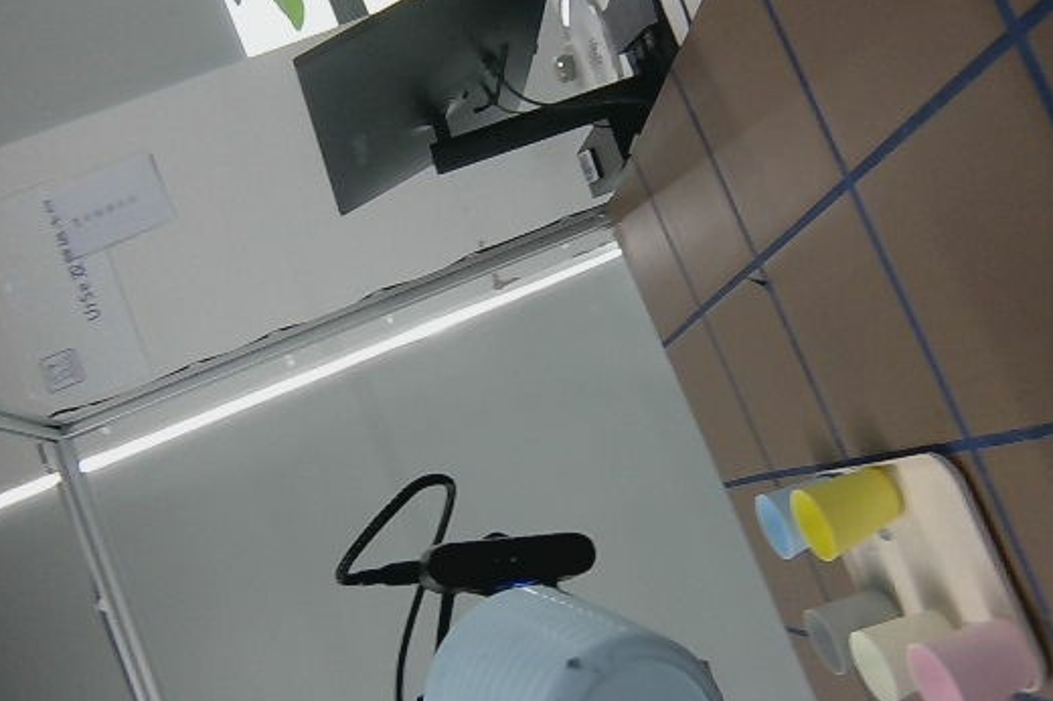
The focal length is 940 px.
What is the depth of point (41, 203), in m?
2.63
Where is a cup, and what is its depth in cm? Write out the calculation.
Location: (839, 509)
Opposite edges: (800, 531), (894, 484)
Size in the image = √((894 − 800)² + (531 − 484)²) = 105 px
Real size ≈ 10.3 cm
Depth = focal length × real size / size in the image = 940 × 10.3 / 105 = 92.2 cm
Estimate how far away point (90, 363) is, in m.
2.60
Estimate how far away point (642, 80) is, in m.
1.23
